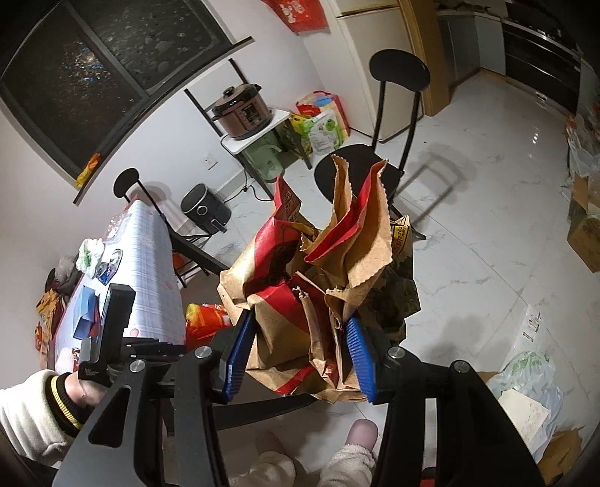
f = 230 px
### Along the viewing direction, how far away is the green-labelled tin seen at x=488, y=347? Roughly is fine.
There isn't a green-labelled tin in this view.

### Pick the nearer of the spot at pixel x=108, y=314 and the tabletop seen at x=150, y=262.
the spot at pixel x=108, y=314

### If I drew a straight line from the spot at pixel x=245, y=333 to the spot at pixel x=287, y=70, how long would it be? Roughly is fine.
68 in

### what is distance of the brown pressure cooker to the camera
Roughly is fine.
39 in

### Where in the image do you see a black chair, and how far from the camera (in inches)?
x=398, y=75, 18 in

